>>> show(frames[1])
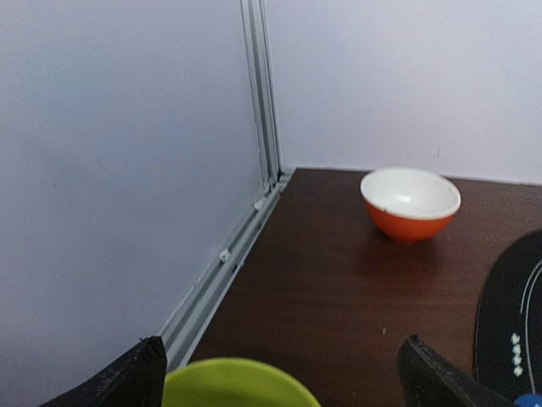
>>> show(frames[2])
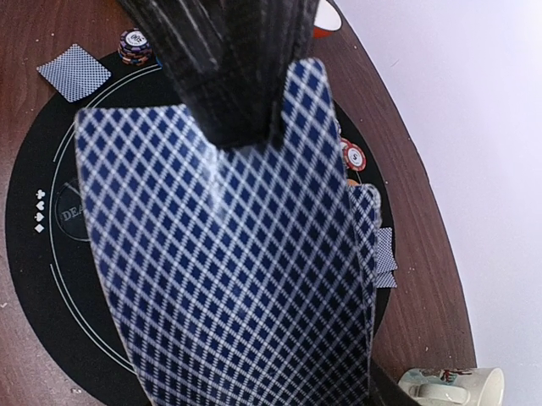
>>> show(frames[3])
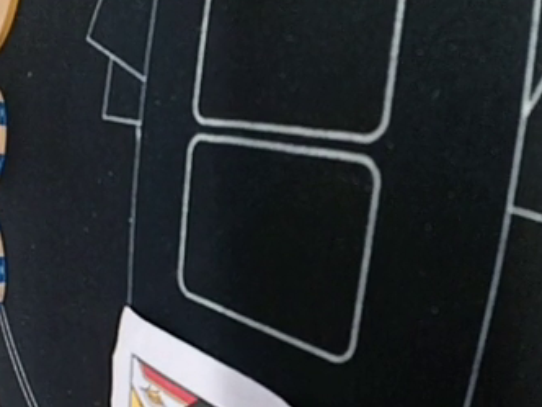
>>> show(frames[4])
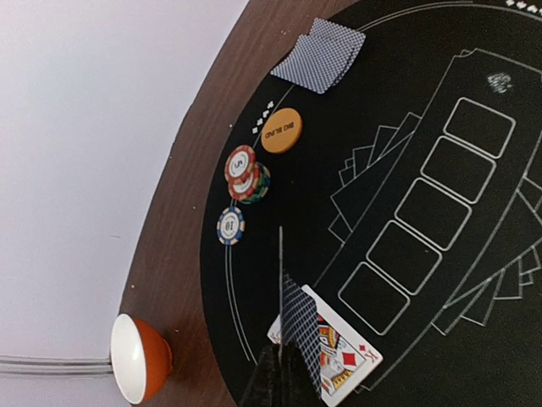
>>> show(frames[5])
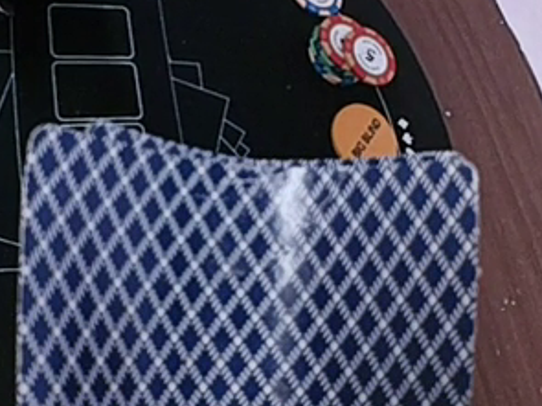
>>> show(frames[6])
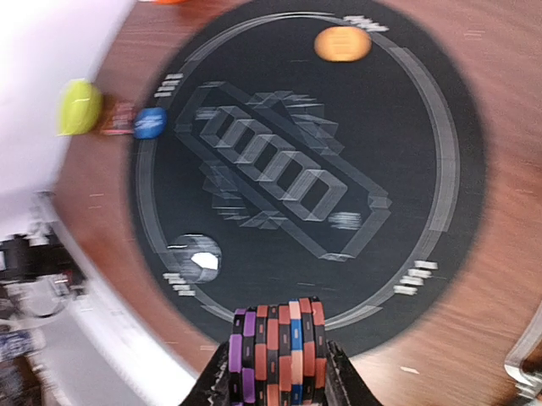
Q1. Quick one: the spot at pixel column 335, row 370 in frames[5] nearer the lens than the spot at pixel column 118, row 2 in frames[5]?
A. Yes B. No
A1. A

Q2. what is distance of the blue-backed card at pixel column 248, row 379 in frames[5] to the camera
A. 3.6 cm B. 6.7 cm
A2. B

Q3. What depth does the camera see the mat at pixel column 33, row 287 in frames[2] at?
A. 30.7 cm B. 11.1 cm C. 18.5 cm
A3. C

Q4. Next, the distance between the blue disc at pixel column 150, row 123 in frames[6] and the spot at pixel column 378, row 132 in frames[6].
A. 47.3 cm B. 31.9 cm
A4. B

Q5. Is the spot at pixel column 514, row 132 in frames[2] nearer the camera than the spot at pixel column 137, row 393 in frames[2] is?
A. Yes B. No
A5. B

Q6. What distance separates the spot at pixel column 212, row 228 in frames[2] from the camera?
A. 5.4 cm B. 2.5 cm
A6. A

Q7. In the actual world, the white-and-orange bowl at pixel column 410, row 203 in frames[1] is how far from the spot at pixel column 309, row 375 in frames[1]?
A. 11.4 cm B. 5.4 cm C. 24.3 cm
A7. C

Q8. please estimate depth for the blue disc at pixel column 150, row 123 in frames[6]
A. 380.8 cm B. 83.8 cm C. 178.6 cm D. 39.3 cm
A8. D

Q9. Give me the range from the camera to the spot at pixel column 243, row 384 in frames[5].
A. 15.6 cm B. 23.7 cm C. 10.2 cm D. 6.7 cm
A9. D

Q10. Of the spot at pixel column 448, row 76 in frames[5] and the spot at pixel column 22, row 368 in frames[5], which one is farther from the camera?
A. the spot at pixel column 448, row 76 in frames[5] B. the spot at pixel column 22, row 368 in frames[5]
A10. A

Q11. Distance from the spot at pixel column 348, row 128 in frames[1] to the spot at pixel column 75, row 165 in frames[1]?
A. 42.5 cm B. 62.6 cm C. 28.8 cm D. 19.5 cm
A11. A

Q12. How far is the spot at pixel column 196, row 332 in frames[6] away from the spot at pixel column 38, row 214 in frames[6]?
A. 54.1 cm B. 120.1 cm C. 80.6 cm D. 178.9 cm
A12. A

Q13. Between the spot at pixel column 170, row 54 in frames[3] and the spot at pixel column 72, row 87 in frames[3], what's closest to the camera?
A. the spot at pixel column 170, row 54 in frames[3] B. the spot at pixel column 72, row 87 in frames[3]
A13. A

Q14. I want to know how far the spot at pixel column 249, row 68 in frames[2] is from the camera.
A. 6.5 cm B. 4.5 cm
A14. B

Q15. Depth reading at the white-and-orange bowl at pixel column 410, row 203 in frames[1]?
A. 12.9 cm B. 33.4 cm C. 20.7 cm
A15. B

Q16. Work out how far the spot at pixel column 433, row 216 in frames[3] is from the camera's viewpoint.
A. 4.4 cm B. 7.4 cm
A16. B

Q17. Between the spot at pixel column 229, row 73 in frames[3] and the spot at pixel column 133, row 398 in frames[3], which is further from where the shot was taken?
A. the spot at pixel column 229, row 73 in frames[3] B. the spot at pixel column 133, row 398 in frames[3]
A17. B

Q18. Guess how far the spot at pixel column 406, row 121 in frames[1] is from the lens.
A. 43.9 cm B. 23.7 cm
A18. A

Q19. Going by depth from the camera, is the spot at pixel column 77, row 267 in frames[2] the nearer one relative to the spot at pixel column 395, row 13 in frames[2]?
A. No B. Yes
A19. B

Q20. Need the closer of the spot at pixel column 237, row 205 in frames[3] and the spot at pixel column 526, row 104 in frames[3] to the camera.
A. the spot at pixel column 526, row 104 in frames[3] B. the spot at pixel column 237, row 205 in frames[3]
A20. A

